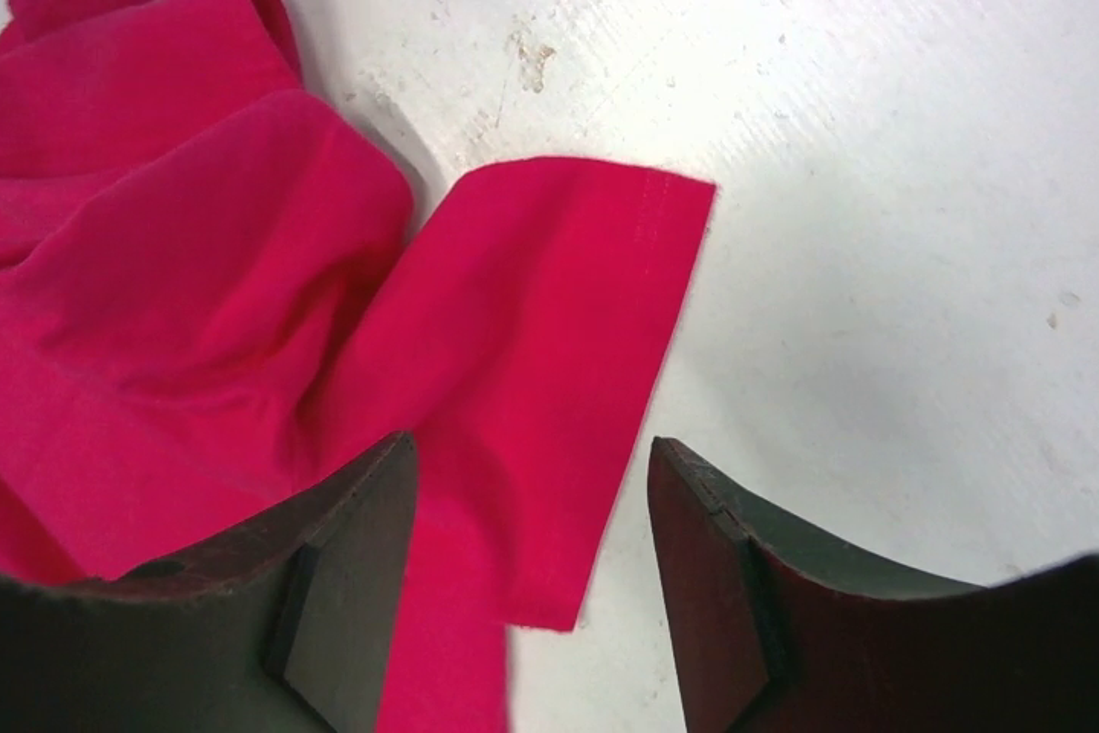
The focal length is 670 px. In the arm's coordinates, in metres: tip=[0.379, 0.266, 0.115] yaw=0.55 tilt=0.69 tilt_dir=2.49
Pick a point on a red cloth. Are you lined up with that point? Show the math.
Red cloth: pixel (182, 324)
Where the gripper would land if lowered vertically: (610, 354)
Offset right in the picture ≈ -0.114 m
Offset up in the picture ≈ 0.018 m
Picture right, in the arm's axes = (cos(yaw), sin(yaw)) = (cos(0.55), sin(0.55)) = (0.853, 0.523)
Picture up, in the arm's axes = (-sin(yaw), cos(yaw)) = (-0.523, 0.853)
Move = offset right × picture right + offset up × picture up = -0.114 × (0.853, 0.523) + 0.018 × (-0.523, 0.853) = (-0.107, -0.044) m
New position = tip + move = (0.379, 0.266) + (-0.107, -0.044) = (0.272, 0.222) m
Length of the move = √((-0.107)² + (-0.044)²) = 0.116 m
Lined up (within 0.02 m)? 0.116 ≥ 0.02, so no
